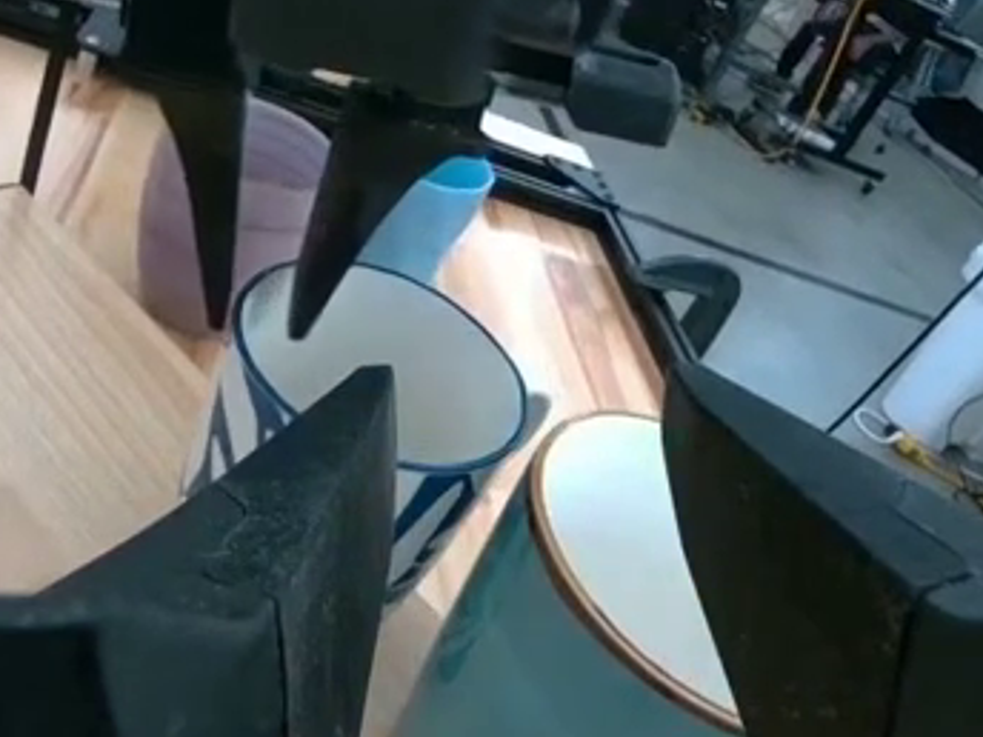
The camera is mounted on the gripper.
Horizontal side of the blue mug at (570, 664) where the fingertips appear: left
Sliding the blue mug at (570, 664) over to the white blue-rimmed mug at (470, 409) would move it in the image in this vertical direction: up.
